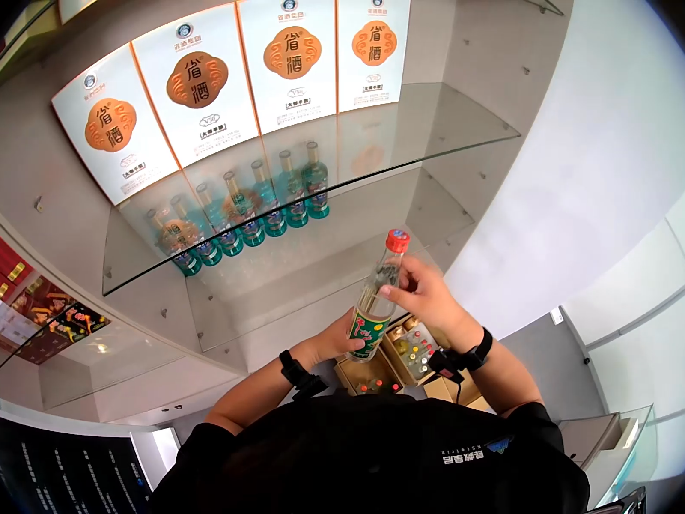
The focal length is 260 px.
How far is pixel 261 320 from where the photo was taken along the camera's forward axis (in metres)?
1.16

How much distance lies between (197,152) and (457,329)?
1.783 ft

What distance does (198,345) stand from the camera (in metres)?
0.63

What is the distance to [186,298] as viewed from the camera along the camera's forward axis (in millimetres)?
707

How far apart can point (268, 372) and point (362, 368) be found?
4.294ft

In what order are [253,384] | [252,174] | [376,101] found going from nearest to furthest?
[253,384] → [376,101] → [252,174]

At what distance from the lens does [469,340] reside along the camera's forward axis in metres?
0.34

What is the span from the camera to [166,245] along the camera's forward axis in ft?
1.94

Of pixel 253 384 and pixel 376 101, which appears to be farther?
pixel 376 101

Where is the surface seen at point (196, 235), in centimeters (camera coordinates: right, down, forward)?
(-39.3, -6.0, 63.1)

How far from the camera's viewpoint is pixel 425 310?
343 mm

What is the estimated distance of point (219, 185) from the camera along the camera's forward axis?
1.940ft

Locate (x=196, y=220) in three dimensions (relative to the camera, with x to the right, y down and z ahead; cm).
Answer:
(-38.7, -9.7, 62.1)

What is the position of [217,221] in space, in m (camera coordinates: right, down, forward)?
(-0.332, -0.095, 0.645)

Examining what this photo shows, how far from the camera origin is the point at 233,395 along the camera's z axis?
37.5cm

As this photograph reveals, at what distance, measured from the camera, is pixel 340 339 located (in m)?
0.43

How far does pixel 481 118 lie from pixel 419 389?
145.4cm

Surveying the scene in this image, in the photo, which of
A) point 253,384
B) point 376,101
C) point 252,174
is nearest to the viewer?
point 253,384

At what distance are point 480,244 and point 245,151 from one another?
856 mm

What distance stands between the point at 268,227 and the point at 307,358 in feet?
1.59

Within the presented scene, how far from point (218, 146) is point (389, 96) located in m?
0.40

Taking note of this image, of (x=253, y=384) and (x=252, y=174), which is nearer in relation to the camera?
(x=253, y=384)
